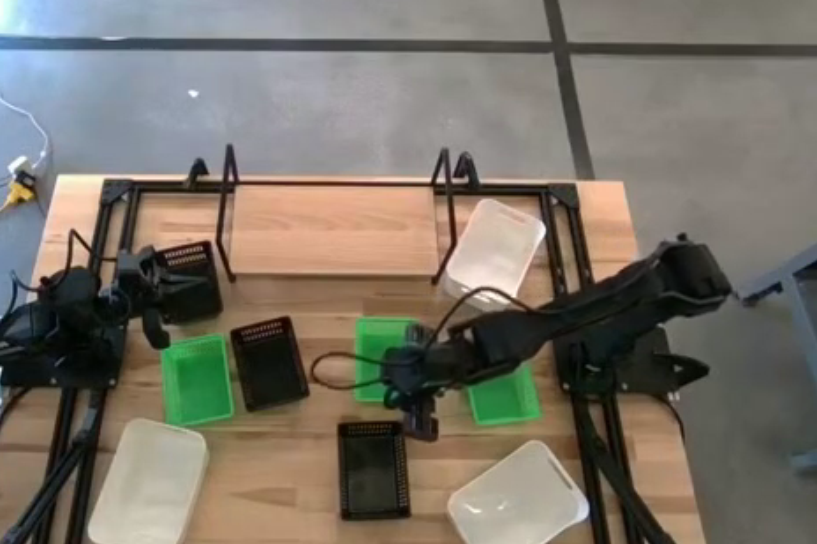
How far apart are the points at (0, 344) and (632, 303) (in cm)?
88.1
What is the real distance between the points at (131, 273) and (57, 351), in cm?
20.3
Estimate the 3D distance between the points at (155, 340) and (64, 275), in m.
0.16
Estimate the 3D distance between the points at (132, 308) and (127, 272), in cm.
7.2
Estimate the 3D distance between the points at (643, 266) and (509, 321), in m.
0.17
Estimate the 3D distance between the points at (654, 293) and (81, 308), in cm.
75.4
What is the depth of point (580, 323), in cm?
67.8
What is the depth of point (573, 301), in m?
0.69
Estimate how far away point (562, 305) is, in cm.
69.2
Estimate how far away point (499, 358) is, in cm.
70.8
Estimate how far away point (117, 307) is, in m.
0.87
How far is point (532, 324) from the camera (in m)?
0.70
